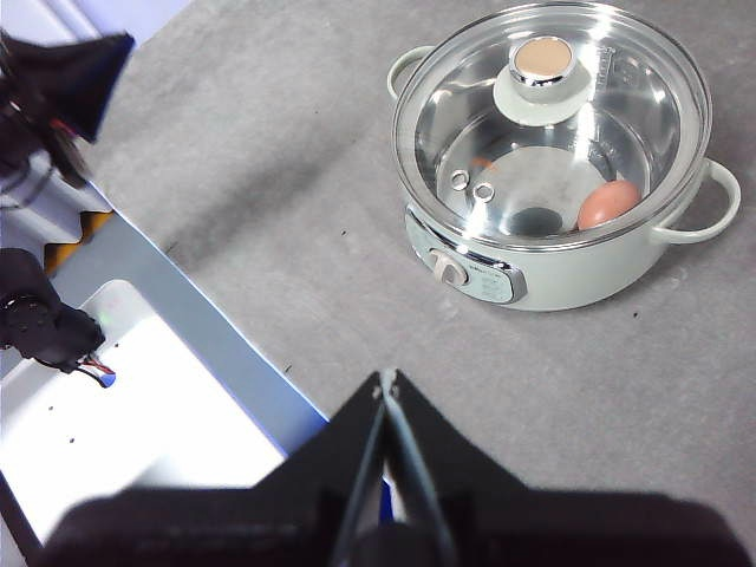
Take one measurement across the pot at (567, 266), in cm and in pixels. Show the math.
Real size ≈ 23.6 cm
Edge pixels: (405, 201), (712, 103)
Apparent size = √((712 - 405)² + (201 - 103)²) = 322 px
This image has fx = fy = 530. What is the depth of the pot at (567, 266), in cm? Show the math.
Depth = focal length × real size / apparent size = 530 × 23.6 / 322 = 38.8 cm
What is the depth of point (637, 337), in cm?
46.8
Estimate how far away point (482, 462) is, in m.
0.087
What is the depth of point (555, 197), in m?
0.500
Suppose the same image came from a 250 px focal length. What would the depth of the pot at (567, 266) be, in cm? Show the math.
Depth = focal length × real size / apparent size = 250 × 23.6 / 322 = 18.3 cm
